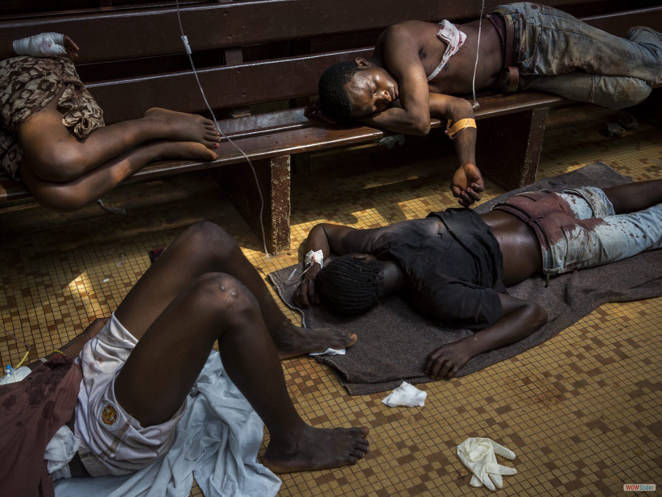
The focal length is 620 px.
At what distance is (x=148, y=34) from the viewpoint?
331 cm

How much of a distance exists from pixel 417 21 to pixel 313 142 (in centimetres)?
101

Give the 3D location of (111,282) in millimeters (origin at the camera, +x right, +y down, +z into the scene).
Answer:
(-1081, 168, 3074)

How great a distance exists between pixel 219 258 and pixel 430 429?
3.31ft

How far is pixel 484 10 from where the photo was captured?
161 inches

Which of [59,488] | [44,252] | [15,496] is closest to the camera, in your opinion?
[15,496]

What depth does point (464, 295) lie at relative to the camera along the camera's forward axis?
2633 mm

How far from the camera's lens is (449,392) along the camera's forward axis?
8.16ft

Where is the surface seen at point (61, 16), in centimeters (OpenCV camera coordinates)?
(-144, -124, 333)

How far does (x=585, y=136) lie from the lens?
4480 mm

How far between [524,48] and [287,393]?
274 cm

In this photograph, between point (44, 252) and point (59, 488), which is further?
point (44, 252)

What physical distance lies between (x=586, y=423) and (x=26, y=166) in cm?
252

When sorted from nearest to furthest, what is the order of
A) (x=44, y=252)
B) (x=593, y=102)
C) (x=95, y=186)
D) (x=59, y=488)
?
1. (x=59, y=488)
2. (x=95, y=186)
3. (x=44, y=252)
4. (x=593, y=102)

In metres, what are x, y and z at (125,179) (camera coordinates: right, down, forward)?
(-0.95, -0.32, 2.89)

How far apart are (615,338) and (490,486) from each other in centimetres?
103

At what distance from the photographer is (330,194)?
3.84 meters

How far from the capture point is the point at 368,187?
3914 mm

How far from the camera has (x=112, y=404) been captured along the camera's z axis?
175 centimetres

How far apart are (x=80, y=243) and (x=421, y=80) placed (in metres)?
2.02

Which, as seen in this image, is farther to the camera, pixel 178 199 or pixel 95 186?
pixel 178 199

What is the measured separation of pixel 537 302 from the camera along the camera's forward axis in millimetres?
2910

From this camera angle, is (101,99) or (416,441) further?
(101,99)
